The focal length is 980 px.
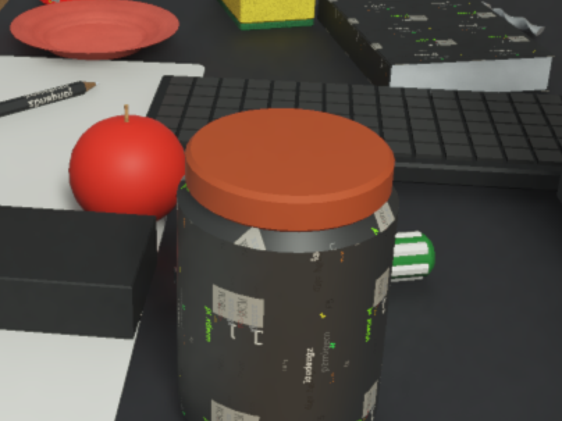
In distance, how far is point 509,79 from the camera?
760 mm

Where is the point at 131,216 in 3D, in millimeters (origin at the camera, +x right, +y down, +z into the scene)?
(-78, 3, 512)

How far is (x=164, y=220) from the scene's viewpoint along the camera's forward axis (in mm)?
571

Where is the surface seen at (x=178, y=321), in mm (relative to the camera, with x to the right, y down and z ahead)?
(-42, 46, 405)

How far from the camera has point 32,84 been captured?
2.432 feet

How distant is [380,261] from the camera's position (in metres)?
0.37

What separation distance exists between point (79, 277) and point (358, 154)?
159 millimetres

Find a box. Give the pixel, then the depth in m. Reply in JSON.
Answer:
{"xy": [49, 271], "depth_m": 0.464}

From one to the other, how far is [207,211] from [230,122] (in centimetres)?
4.9

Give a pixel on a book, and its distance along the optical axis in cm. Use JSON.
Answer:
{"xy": [431, 39], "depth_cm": 77.8}

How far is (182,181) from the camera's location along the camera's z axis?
390 millimetres

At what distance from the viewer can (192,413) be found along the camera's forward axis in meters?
0.41

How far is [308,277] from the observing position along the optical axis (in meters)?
0.36

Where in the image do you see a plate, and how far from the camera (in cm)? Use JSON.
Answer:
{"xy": [95, 28], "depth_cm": 84.6}

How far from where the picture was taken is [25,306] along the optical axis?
18.28 inches
